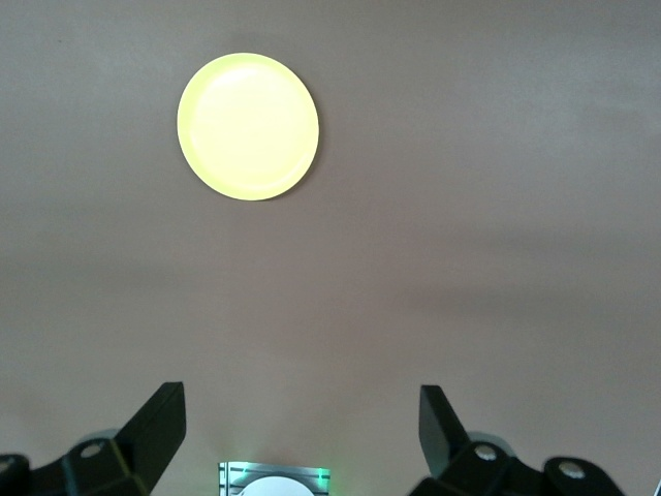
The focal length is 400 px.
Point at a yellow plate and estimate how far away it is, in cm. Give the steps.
Position in the image: (246, 116)
Endpoints: (248, 54), (248, 199)
Size in pixels = 199 − 54 = 145 px
Real size ≈ 18.5 cm
Depth = focal length × real size / size in pixels = 400 × 18.5 / 145 = 51.0 cm
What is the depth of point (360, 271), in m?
0.59
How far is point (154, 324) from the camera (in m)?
0.62
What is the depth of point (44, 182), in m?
0.56
